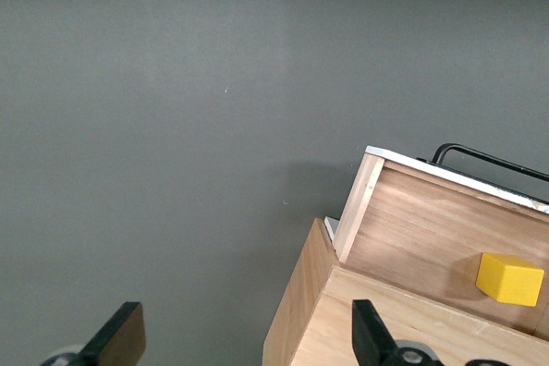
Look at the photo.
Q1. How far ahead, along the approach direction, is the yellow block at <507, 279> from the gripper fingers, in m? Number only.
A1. 0.263

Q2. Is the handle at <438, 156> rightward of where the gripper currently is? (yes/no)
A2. Yes

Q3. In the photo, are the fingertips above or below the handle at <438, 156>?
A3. Below

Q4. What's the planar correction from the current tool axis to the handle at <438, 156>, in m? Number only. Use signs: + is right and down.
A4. (0.213, -0.077)

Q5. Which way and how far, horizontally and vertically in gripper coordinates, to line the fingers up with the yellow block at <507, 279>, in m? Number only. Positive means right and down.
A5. (0.297, 0.071)

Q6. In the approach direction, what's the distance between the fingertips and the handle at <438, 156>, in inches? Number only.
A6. 11.0

